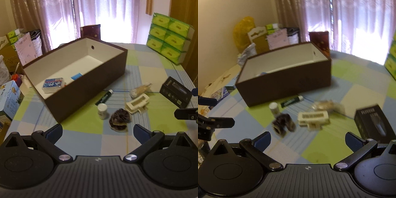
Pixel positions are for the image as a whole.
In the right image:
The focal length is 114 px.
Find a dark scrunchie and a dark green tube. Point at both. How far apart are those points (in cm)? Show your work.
Dark scrunchie: at (284, 123), depth ≈ 31.3 cm
Dark green tube: at (291, 100), depth ≈ 38.5 cm
Gap in the image plane ≈ 6.8 cm
Depth gap = 38.5 − 31.3 = 7.2 cm
Total distance = √(gap in the image plane² + depth gap²) = √(6.8² + 7.2²) = 9.9 cm
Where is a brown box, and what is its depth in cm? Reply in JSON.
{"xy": [284, 85], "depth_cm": 37.0}
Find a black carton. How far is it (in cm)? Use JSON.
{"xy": [374, 123], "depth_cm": 24.8}
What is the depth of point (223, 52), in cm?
116.7
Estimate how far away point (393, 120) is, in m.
0.287
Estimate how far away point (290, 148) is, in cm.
27.6
